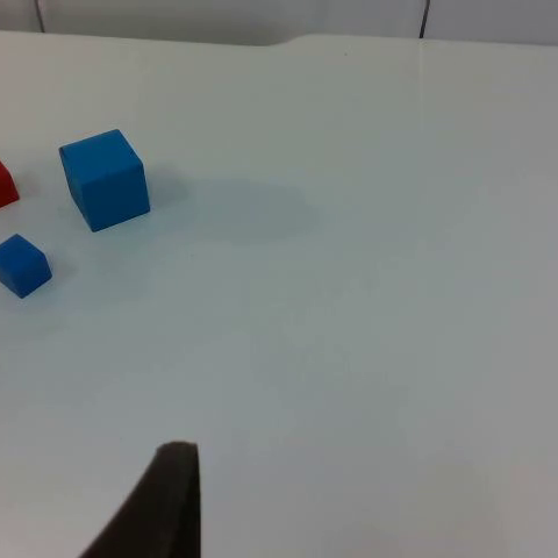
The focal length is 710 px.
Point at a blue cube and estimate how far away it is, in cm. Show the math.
Pixel: (104, 169)
Edge pixels: (92, 138), (120, 221)
Apparent size = sqrt((120 - 92)**2 + (221 - 138)**2) = 88 px
Physical size ~ 6.6 cm
Depth = focal length * physical size / apparent size = 710 * 6.6 / 88 = 53.2 cm
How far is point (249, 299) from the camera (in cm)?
50.3
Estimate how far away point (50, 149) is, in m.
0.620
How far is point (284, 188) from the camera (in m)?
0.581
